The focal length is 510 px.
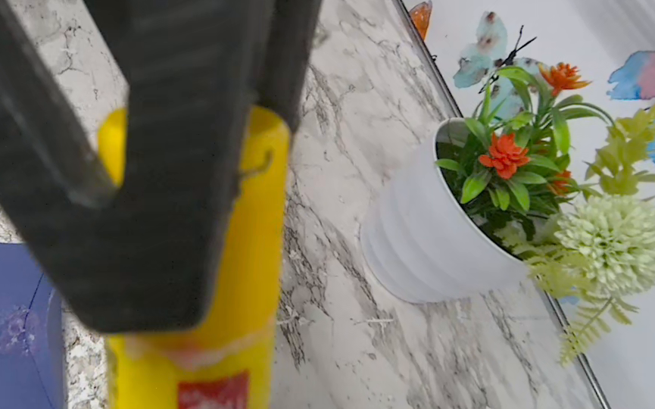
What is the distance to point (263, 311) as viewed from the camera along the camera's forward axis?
0.062 meters

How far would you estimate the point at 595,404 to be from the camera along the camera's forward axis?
1.942ft

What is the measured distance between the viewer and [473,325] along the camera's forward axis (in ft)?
1.798

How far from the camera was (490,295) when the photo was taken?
0.587 m

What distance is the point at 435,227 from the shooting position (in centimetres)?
42.5

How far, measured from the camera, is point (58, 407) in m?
0.278

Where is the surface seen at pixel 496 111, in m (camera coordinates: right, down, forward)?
(0.113, -0.064, 0.418)

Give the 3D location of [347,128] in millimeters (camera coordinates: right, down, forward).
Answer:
(16, -80, 597)

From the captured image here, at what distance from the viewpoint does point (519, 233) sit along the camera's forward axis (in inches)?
16.52

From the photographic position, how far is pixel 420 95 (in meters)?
0.727

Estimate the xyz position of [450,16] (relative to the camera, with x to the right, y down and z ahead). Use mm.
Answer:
(161, -254, 803)

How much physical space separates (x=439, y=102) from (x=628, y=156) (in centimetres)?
32.7

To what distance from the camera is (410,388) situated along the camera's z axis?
46.0cm
